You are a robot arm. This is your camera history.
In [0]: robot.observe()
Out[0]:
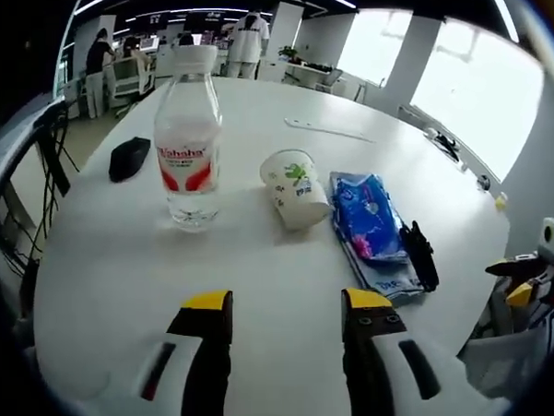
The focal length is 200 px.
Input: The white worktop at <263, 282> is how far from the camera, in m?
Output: 0.18 meters
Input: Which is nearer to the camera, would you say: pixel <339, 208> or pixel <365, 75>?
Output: pixel <339, 208>
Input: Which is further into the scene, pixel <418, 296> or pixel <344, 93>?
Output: pixel <344, 93>
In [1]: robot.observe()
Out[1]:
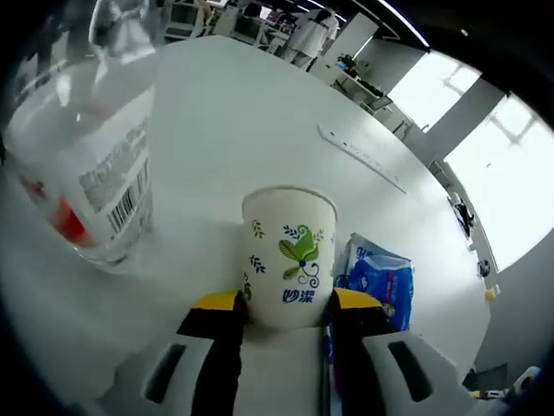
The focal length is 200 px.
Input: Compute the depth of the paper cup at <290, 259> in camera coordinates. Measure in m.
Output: 0.10 meters
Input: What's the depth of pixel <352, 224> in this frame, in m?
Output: 0.24 meters
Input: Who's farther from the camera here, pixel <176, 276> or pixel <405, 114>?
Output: pixel <405, 114>
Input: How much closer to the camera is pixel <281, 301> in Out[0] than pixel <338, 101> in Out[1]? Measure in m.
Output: 0.46 meters
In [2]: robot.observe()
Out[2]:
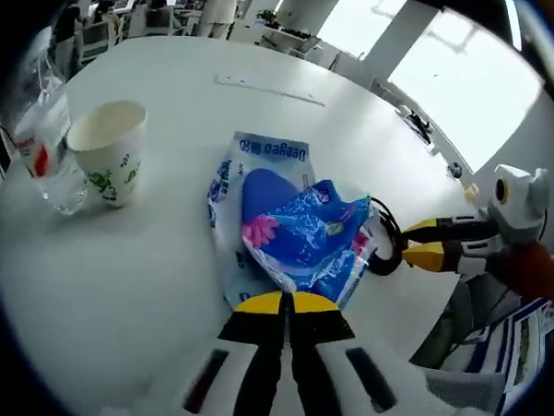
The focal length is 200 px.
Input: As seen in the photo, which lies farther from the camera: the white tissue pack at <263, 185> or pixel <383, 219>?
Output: pixel <383, 219>
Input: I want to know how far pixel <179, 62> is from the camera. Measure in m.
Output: 0.35 meters
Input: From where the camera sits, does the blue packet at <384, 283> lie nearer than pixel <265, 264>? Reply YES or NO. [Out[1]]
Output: NO
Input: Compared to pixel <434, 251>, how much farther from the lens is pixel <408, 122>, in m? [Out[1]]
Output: 2.47 meters
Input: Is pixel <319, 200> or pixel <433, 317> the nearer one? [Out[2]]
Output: pixel <319, 200>
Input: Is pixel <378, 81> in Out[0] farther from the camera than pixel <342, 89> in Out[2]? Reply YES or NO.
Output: YES
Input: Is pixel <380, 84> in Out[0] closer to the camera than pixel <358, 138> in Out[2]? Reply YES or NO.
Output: NO
